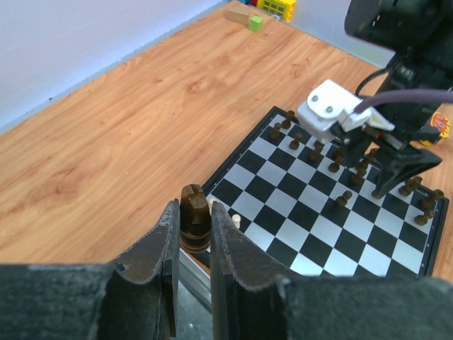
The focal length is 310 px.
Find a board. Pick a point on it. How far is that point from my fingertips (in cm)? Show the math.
Where the fingertips would meet: pixel (197, 208), depth ~ 14.9 cm
Board: pixel (362, 239), depth ~ 41.9 cm
Forward = object depth - fingertip depth = 41.9 - 14.9 = 27.0 cm
Right of the fingertips ~ 22.5 cm
Down from the fingertips ~ 7.4 cm
Total distance = sqrt(forward**2 + right**2 + down**2) = sqrt(27.0**2 + 22.5**2 + 7.4**2) = 35.9 cm
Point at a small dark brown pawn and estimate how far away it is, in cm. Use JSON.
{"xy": [274, 134], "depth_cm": 50.8}
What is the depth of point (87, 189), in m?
0.447
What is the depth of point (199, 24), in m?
0.738
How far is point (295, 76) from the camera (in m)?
0.653
